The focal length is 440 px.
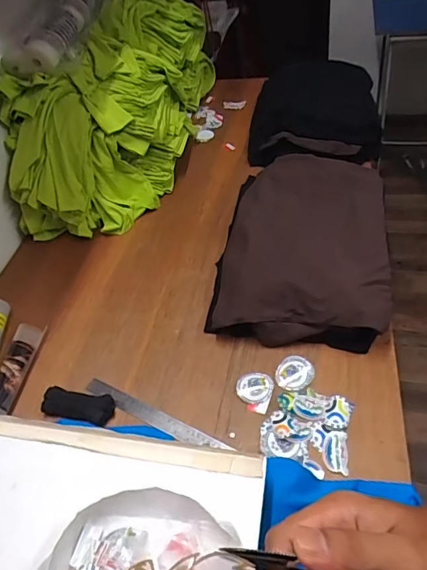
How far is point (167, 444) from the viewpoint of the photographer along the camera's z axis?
23.10 inches

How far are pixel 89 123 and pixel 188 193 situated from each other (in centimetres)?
32.3

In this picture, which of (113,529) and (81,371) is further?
(81,371)

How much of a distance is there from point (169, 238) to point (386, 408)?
0.618 metres

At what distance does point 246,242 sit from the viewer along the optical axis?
3.118ft

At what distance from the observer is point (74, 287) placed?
3.362 ft

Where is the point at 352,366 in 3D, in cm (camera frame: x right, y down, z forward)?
(25.6, 14.9, 81.3)

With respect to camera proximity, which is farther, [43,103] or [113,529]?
[43,103]

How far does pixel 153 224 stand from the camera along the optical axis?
1121 mm

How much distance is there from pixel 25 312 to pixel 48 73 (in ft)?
1.826

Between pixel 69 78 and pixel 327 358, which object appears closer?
pixel 327 358

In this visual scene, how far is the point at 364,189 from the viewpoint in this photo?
1.029 meters

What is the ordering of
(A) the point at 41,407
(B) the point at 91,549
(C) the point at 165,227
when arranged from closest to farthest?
(B) the point at 91,549
(A) the point at 41,407
(C) the point at 165,227

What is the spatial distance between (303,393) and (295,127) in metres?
0.749

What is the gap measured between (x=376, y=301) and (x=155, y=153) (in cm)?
70.0

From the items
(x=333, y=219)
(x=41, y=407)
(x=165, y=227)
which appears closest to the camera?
(x=41, y=407)

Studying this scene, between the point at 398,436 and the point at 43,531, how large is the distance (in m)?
0.525

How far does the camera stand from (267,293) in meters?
0.812

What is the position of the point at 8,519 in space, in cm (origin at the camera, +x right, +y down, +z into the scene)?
(-24.3, 27.5, 55.7)

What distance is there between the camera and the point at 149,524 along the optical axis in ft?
1.730

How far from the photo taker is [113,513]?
535 millimetres

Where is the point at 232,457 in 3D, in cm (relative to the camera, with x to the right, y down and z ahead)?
(2.4, 21.2, 56.3)

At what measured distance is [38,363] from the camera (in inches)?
35.83
